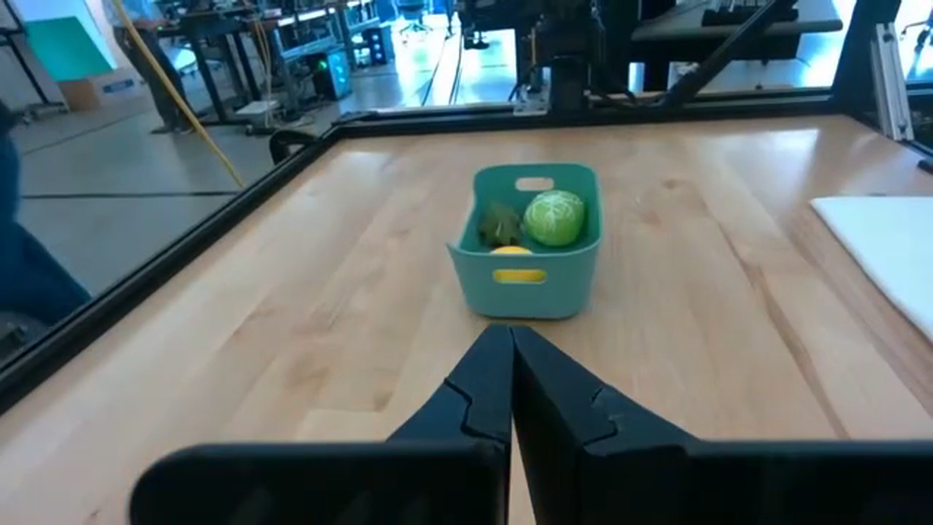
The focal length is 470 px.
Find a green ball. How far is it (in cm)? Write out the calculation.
Pixel: (556, 213)
Opposite edges: (525, 212), (582, 223)
Span in pixels = √((582 − 525)² + (223 − 212)²) = 58 px
Real span ≈ 4.8 cm
Distance = focal length × real span ÷ span in pixels = 470 × 4.8 ÷ 58 = 38.9 cm
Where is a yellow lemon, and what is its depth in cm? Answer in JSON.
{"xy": [506, 276], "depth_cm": 30.5}
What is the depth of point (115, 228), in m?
2.63
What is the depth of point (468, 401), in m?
0.07
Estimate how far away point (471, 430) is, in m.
0.06
